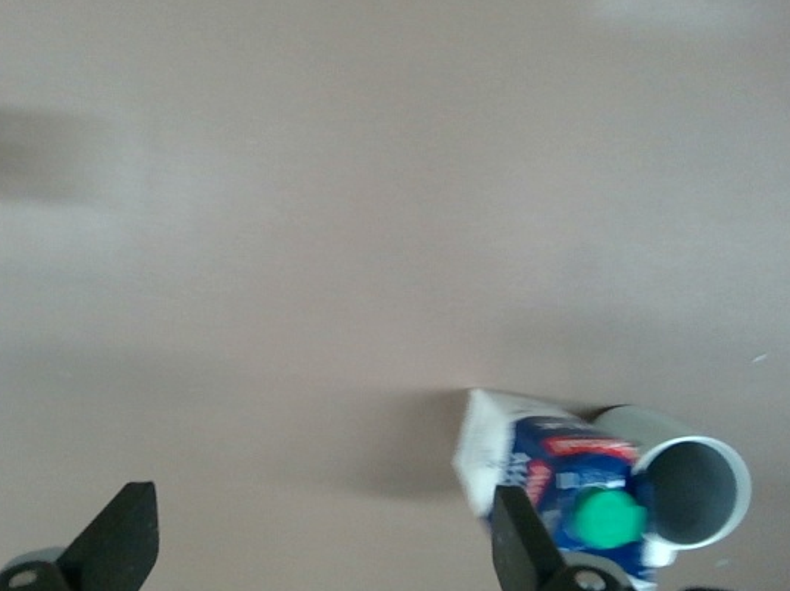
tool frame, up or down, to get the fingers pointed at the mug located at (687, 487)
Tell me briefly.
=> You'd move down.
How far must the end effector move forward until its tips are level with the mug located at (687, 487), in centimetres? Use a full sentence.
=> The fingertips would draw even with the mug located at (687, 487) after a forward move of 28.1 centimetres.
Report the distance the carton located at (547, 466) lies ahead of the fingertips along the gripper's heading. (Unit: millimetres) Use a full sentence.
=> Moving straight along its axis, the tool tip reaches the level of the carton located at (547, 466) after 156 millimetres.
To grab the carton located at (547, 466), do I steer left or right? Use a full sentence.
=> With the gripper as reference, the carton located at (547, 466) sits to the right.
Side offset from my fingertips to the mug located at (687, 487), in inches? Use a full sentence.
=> Measured sideways from the fingers, the position of the mug located at (687, 487) is 10.7 inches to the right.
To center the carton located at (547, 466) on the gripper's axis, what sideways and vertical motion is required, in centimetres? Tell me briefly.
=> You'd move 11.6 centimetres to the right and 4.5 centimetres down.
